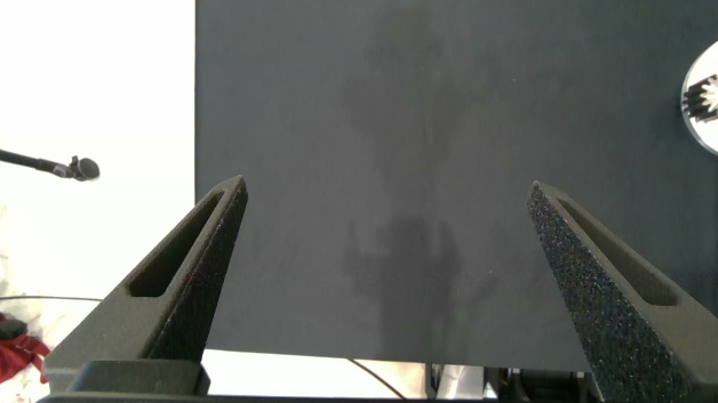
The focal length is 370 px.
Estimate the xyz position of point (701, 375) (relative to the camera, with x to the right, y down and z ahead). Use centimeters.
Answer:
(5.9, 3.0, 6.4)

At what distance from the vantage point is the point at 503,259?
0.42 m

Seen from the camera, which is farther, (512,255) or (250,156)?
(250,156)

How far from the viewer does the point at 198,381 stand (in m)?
0.06

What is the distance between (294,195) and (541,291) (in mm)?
305

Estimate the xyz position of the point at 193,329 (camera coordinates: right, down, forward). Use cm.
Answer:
(-3.7, 2.8, 8.2)

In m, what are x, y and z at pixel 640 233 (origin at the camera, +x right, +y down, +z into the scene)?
(0.307, 0.035, 0.402)

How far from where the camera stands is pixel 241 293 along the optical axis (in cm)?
45.9

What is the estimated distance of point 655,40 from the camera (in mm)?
402

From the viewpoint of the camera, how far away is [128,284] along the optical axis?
0.254ft

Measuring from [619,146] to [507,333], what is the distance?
24.2 cm

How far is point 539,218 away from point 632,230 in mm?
372

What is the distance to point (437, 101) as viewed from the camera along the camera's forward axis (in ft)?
1.41

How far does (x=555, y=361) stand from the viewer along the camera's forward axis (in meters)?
0.41

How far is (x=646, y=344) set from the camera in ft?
0.24

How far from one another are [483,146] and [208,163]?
1.096 feet

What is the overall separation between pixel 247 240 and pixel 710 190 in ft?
1.70

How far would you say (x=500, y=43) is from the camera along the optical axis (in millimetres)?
422

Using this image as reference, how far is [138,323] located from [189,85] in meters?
0.47

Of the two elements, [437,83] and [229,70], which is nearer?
[437,83]
